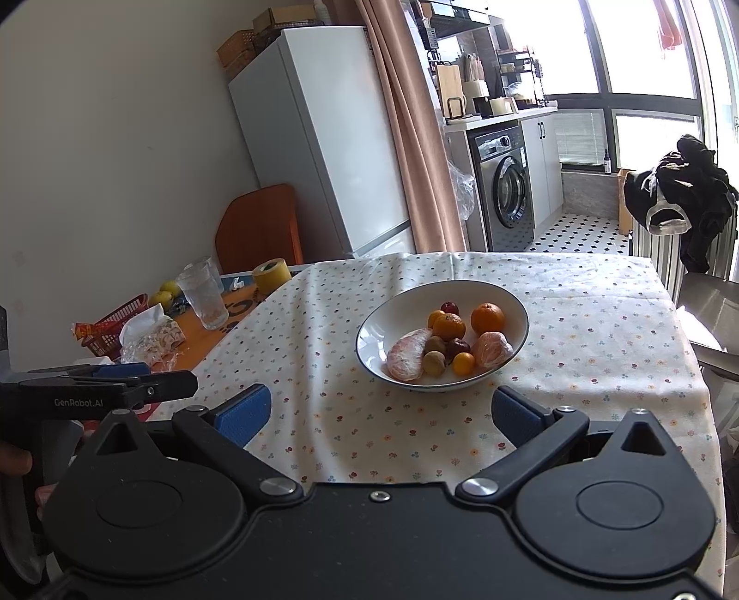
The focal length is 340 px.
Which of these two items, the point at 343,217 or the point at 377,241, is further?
the point at 377,241

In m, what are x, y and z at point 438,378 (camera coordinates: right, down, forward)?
(0.065, 0.081, 0.372)

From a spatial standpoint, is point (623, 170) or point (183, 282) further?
point (623, 170)

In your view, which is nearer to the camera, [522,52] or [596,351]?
[596,351]

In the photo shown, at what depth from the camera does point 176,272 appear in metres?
1.286

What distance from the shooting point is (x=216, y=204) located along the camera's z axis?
135.8 centimetres

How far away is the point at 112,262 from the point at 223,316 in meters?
0.873

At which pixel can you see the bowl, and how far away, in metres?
[370, 339], 0.435 metres

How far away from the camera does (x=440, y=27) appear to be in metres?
1.594

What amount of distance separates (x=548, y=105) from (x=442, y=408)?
9.232 feet

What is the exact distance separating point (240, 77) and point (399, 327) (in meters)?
1.333

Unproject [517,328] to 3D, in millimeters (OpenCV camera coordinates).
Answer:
(159, 28, 375)

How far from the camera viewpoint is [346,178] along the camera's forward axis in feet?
3.812

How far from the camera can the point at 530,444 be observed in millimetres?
71

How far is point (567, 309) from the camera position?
1.370 ft

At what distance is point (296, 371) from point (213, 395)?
0.136m

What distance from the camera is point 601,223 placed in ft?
7.250

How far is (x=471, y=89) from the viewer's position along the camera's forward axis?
1.864 m
